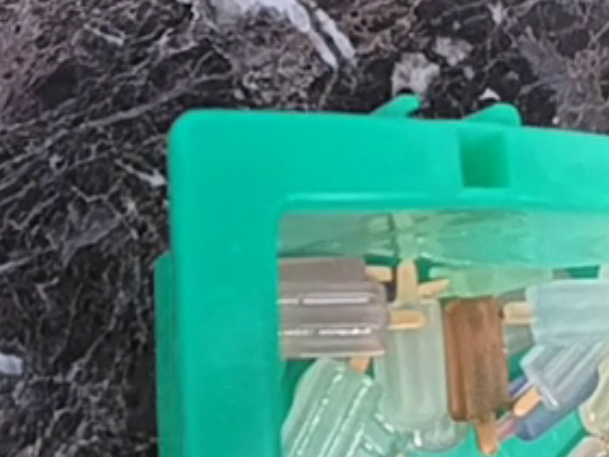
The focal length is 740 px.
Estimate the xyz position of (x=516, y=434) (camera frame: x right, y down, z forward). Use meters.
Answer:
(0.050, 0.047, 0.165)

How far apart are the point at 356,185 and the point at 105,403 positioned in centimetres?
11.5

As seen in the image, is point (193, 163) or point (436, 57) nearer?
point (193, 163)

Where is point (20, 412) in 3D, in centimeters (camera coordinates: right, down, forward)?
(-6.7, 4.4, 16.4)

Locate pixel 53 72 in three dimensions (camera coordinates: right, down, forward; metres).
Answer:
(-0.062, -0.039, 0.175)

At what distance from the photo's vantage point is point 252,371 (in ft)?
0.23

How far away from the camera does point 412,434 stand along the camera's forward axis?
0.16m

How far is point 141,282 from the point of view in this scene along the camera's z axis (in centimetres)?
17.3

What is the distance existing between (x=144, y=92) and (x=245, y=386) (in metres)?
0.12

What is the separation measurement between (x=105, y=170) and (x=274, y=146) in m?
0.11

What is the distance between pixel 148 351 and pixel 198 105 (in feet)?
0.20

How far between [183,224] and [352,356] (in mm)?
85

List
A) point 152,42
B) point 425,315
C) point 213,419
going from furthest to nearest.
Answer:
point 152,42 → point 425,315 → point 213,419

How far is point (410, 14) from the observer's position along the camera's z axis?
19.6 cm

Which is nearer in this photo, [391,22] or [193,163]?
[193,163]

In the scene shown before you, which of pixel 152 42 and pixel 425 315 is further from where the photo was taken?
pixel 152 42

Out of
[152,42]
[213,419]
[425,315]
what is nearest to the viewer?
[213,419]

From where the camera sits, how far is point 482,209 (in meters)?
0.09

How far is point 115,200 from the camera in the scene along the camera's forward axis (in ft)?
0.57

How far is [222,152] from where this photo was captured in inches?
2.88

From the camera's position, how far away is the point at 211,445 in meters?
0.07

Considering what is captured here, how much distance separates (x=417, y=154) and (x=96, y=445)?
122mm

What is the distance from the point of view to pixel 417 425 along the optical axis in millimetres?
157
